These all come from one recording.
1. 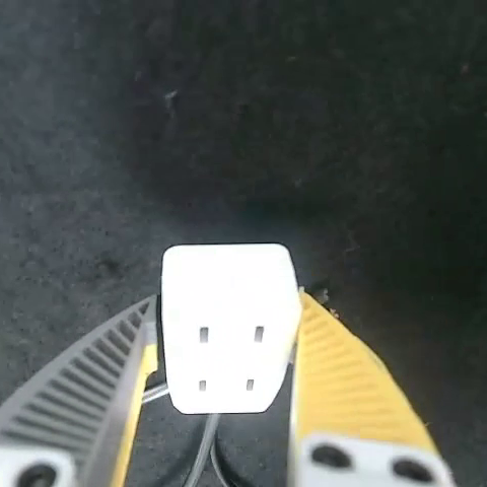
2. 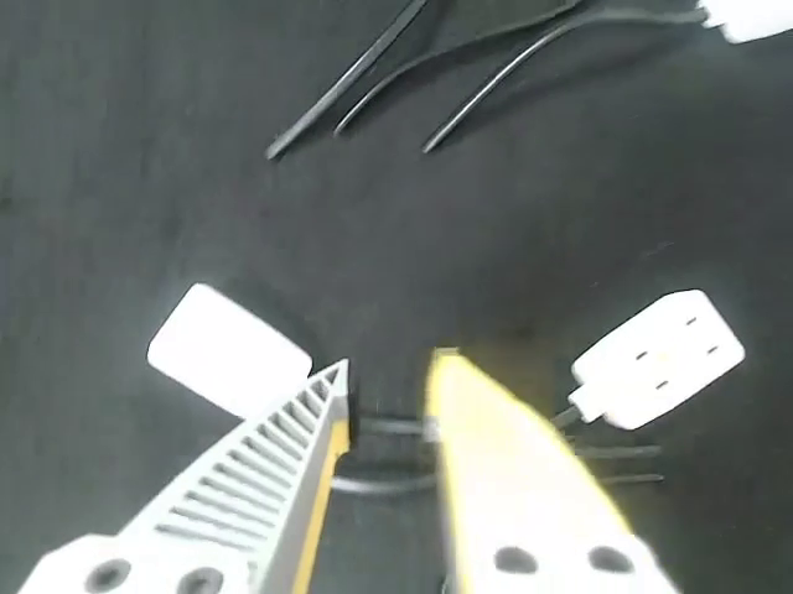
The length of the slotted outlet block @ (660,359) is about 0.056 m.
